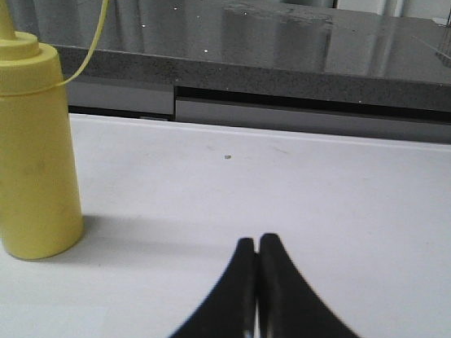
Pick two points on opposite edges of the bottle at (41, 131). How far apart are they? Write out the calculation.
True span ~ 16.6 cm
Opposite edges: (41, 43), (41, 257)
Apparent span = 257 - 43 = 214 px
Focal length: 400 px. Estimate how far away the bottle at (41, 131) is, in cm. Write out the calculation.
Depth = focal length * true span / apparent span = 400 * 16.6 / 214 = 31.0 cm
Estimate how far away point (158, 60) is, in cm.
53.2
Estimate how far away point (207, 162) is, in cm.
48.9
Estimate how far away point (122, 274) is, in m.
0.324
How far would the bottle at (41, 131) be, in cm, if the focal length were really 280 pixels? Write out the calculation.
Depth = focal length * true span / apparent span = 280 * 16.6 / 214 = 21.7 cm
